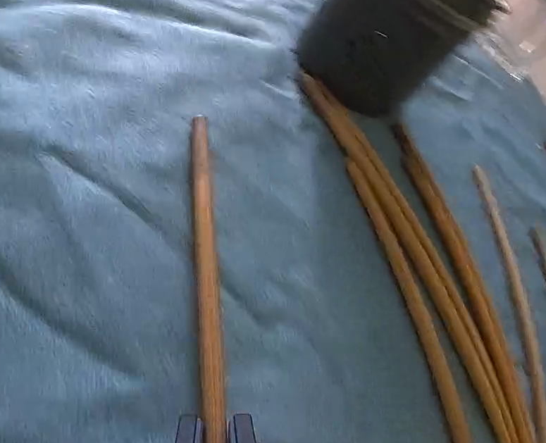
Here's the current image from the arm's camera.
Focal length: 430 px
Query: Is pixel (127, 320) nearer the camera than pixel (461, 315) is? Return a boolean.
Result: True
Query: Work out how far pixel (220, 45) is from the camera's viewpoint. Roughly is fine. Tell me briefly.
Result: Pixel (220, 45) sits 22 centimetres from the camera.
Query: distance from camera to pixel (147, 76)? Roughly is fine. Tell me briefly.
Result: The scene depth at pixel (147, 76) is 19 centimetres.
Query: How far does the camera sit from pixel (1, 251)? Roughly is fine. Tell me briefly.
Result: Pixel (1, 251) sits 12 centimetres from the camera.
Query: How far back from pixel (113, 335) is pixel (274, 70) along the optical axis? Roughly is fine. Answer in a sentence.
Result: The front-to-back separation from pixel (113, 335) back to pixel (274, 70) is 10 centimetres.
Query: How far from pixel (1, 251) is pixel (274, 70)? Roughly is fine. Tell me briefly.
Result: The Euclidean distance from pixel (274, 70) to pixel (1, 251) measures 16 centimetres.
